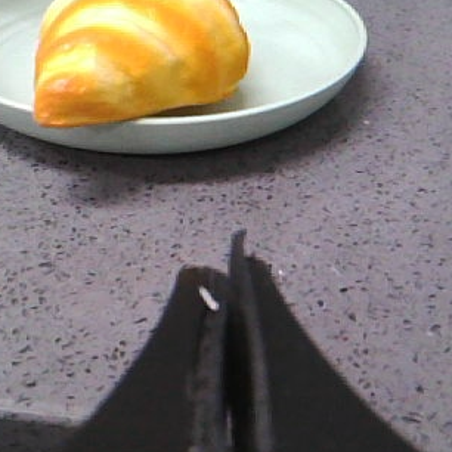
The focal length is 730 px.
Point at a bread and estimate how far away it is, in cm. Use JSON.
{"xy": [145, 39], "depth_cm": 25.0}
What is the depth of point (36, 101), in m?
0.243
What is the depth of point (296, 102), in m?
0.268
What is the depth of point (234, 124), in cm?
25.9
